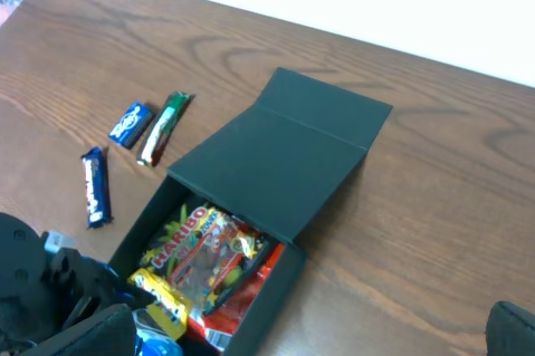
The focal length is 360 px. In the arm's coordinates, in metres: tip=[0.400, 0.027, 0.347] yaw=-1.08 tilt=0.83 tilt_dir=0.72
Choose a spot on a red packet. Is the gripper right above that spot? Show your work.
Red packet: pixel (251, 292)
Where the gripper would land: (379, 340)
Error right in the picture ~ -0.139 m
Error up in the picture ~ 0.049 m
Picture right, in the arm's axes = (cos(yaw), sin(yaw)) = (cos(-1.08), sin(-1.08)) = (0.471, -0.882)
Picture up, in the arm's axes = (-sin(yaw), cos(yaw)) = (0.882, 0.471)
Move = error right * picture right + error up * picture up = -0.139 * (0.471, -0.882) + 0.049 * (0.882, 0.471) = (-0.022, 0.146) m
New position = tip + move = (0.400, 0.027) + (-0.022, 0.146) = (0.378, 0.173) m
Length of the move = sqrt((-0.022)**2 + 0.146**2) = 0.148 m
Lined up (within 0.02 m)? 0.148 >= 0.02, so no
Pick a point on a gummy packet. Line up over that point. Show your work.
Gummy packet: pixel (199, 251)
Where the gripper would land: (379, 340)
Error right in the picture ~ -0.210 m
Error up in the picture ~ 0.100 m
Picture right, in the arm's axes = (cos(yaw), sin(yaw)) = (cos(-1.08), sin(-1.08)) = (0.471, -0.882)
Picture up, in the arm's axes = (-sin(yaw), cos(yaw)) = (0.882, 0.471)
Move = error right * picture right + error up * picture up = -0.210 * (0.471, -0.882) + 0.100 * (0.882, 0.471) = (-0.011, 0.232) m
New position = tip + move = (0.400, 0.027) + (-0.011, 0.232) = (0.389, 0.259) m
Length of the move = sqrt((-0.011)**2 + 0.232**2) = 0.232 m
Already lined up (within 0.02 m)? 0.232 >= 0.02, so no
